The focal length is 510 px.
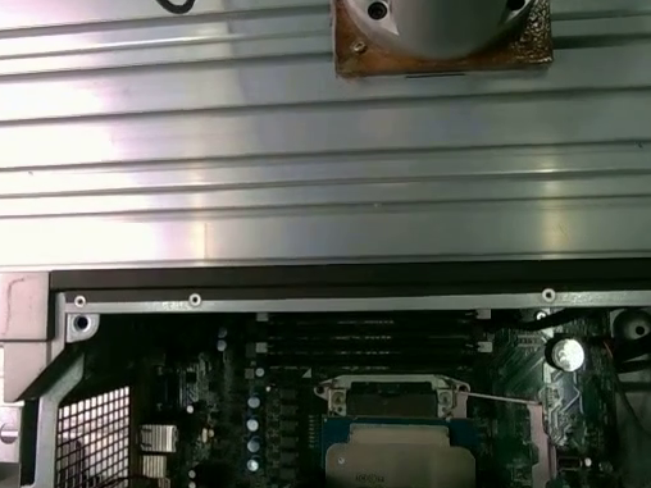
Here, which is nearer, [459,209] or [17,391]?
[17,391]

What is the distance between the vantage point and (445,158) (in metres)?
0.368

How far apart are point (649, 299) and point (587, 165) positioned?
195mm

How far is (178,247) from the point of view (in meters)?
0.379

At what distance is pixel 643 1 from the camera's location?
366mm

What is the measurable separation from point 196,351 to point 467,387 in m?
0.180

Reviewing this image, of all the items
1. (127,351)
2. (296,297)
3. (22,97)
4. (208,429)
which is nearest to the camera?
(296,297)

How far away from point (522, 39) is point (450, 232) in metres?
0.148

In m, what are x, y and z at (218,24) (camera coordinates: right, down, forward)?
(-0.083, -0.171, 0.396)

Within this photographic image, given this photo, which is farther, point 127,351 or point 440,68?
point 440,68

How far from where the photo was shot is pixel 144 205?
0.386 m

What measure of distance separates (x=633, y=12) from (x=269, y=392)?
14.71 inches

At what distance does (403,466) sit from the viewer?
5.47 inches

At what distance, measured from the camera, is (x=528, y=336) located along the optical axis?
12.76 inches

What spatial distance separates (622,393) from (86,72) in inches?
17.58

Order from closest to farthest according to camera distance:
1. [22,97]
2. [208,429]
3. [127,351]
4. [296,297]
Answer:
[296,297]
[127,351]
[208,429]
[22,97]

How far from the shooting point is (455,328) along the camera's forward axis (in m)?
0.326

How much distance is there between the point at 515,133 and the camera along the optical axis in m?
0.365

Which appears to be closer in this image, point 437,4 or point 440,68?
point 437,4

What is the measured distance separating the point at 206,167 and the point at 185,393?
16.5cm

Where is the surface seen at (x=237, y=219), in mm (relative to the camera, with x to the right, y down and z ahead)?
(-65, -18, 378)

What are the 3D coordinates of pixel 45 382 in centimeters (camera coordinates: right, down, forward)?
(-12.0, 5.9, 21.5)

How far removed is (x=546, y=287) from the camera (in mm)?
190
